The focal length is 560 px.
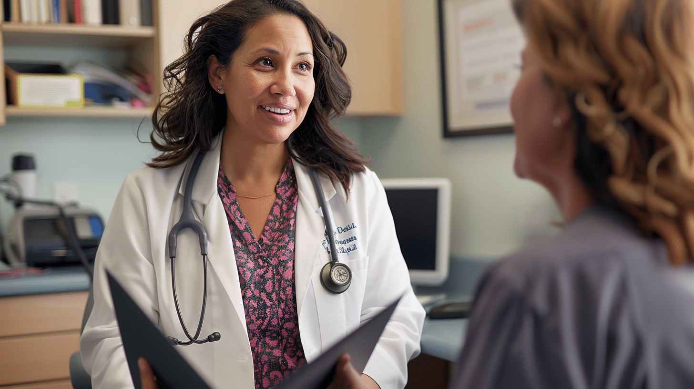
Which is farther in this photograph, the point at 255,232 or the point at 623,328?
the point at 255,232

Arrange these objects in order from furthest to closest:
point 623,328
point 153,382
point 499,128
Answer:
point 499,128
point 153,382
point 623,328

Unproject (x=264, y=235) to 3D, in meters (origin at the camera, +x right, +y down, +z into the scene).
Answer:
(-0.19, 0.09, 1.29)

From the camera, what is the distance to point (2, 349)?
1.95 meters

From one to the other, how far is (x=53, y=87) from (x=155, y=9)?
53 centimetres

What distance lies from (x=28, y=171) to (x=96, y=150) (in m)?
0.32

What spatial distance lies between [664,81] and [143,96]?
7.57ft

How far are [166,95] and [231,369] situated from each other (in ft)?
2.43

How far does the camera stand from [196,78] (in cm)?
140

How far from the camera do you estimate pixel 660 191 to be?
1.68 feet

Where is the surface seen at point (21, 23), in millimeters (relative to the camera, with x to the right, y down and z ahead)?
(-1303, -686, 2244)

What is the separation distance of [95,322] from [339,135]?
2.36 ft

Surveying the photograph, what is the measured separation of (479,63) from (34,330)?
75.3 inches

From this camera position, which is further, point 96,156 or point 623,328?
point 96,156

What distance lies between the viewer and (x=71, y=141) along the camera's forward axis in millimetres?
2547

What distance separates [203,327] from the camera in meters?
1.18

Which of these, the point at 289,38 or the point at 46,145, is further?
the point at 46,145

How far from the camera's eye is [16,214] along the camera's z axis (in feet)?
7.25

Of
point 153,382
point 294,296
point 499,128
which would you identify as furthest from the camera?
point 499,128

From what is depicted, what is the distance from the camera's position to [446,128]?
2342mm

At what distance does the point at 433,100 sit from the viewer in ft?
8.00

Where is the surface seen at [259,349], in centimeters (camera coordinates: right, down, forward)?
(-18, 33, 118)

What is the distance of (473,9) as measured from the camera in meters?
2.17
